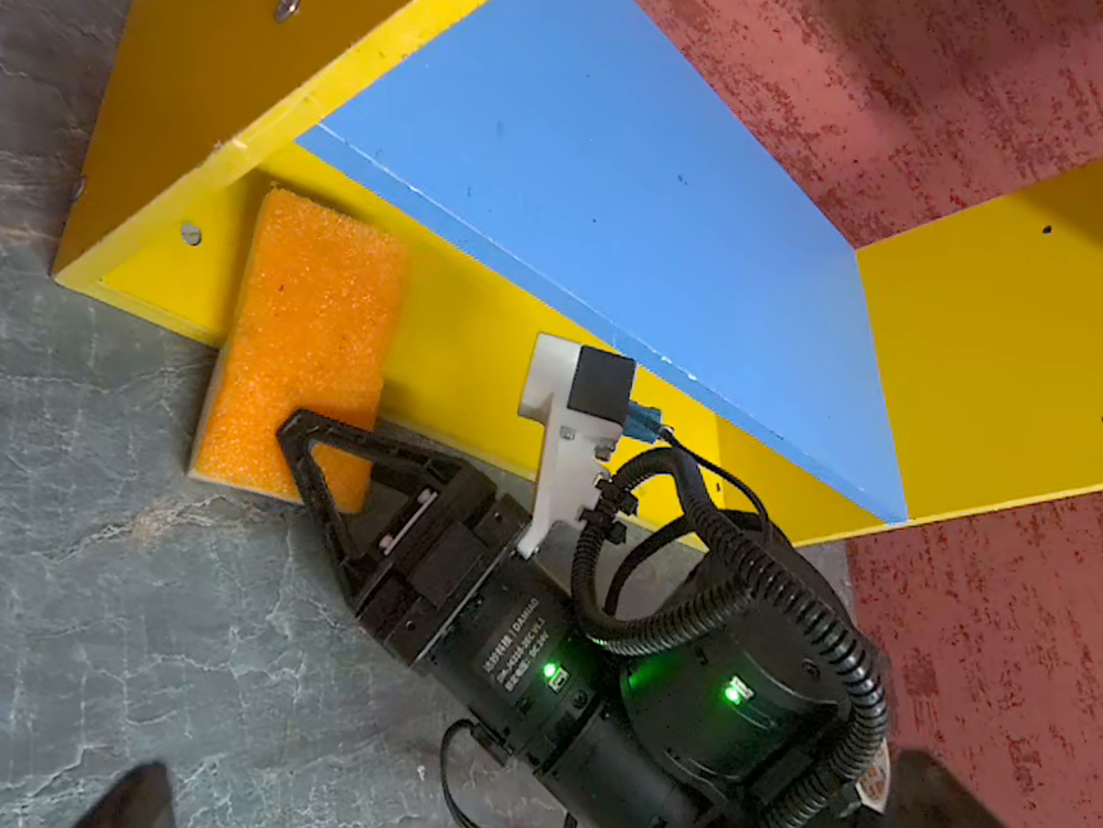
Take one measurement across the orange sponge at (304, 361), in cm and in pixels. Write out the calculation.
Real size ≈ 12.2 cm
Endpoints: (267, 495), (345, 215)
Apparent size = √((345 − 267)² + (495 − 215)²) = 291 px
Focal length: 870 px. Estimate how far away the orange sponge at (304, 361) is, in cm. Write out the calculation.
Depth = focal length × real size / apparent size = 870 × 12.2 / 291 = 36.5 cm
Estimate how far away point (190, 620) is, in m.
0.326
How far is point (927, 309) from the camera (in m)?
0.616
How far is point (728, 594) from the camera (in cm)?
27.3
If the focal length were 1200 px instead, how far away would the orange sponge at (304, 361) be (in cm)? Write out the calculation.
Depth = focal length × real size / apparent size = 1200 × 12.2 / 291 = 50.3 cm
